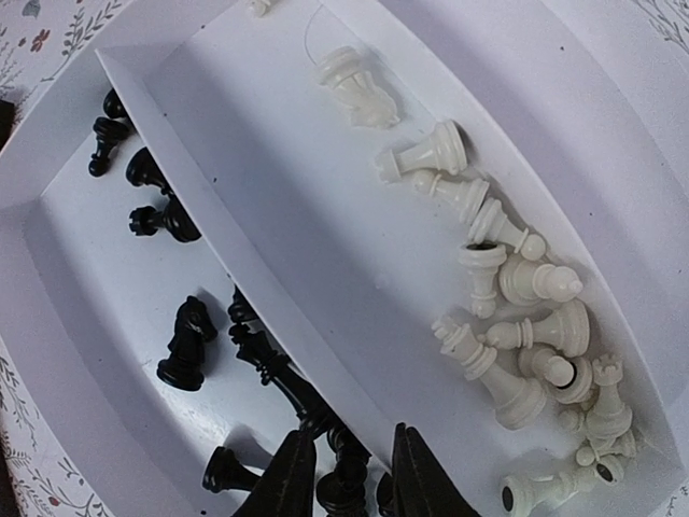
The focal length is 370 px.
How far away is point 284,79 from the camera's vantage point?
0.125m

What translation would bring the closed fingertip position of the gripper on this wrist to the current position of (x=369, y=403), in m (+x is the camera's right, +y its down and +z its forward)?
(0.006, -0.003, 0.022)

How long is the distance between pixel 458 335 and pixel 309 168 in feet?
0.245

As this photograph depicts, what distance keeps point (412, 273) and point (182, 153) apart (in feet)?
0.306

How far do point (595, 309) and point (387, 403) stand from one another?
0.252ft

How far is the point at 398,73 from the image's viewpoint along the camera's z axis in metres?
0.121

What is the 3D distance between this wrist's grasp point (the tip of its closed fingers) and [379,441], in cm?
1.2

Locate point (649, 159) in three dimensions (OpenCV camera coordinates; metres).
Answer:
(0.126, -0.040, 0.113)

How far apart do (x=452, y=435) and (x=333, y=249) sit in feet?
0.258

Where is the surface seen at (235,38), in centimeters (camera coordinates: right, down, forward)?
(-4.5, -8.9, 12.7)

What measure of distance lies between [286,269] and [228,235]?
0.075 feet

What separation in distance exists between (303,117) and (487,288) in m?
0.086

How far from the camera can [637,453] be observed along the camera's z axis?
0.319 feet

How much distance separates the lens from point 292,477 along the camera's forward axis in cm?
6.9

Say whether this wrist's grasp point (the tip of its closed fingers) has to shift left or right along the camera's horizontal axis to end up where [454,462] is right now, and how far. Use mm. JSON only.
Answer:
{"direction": "right", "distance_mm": 38}

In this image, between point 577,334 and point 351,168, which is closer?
point 577,334

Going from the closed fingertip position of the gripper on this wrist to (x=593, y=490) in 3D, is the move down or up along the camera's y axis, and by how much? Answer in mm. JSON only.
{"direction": "down", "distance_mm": 43}

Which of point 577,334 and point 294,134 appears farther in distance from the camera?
point 294,134

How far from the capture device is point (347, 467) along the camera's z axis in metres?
0.111

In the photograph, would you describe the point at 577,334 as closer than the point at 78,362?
Yes

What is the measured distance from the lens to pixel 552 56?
116 mm

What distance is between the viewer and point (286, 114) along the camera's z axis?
125mm

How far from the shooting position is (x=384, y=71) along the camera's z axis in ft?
0.401

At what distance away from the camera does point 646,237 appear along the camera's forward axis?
11.3 cm

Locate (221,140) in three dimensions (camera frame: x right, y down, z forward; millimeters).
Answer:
(-47, -43, 127)
